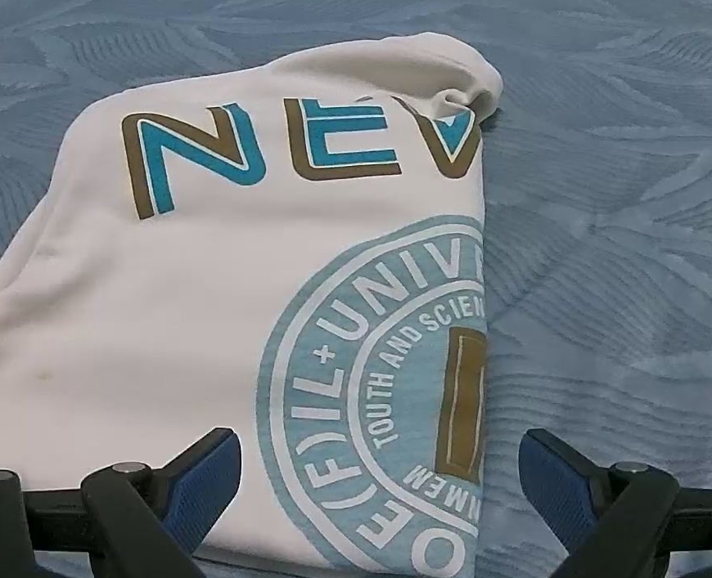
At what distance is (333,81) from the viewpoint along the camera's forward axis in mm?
404

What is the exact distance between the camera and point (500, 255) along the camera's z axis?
0.340m

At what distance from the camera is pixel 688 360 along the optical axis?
296 mm

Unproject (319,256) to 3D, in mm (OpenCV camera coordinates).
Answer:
(-19, -17, 324)

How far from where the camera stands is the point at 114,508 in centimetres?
8.1

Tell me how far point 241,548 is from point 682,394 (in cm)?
23.1

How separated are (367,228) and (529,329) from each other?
103mm

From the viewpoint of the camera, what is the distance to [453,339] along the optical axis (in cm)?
30.0

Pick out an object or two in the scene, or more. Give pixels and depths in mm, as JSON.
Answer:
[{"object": "T-shirt", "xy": [229, 311], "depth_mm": 305}]

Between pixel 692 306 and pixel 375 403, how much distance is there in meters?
0.193

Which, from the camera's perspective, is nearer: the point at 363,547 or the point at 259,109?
the point at 363,547

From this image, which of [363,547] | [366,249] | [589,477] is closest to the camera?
[589,477]

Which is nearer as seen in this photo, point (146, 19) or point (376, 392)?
point (376, 392)

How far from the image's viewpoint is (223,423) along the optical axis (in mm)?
275

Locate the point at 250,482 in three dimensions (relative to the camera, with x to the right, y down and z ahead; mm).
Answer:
(-47, 85, 257)

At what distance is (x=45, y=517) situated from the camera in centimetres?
8.2

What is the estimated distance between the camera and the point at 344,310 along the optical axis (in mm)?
309

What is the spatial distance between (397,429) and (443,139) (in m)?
0.188
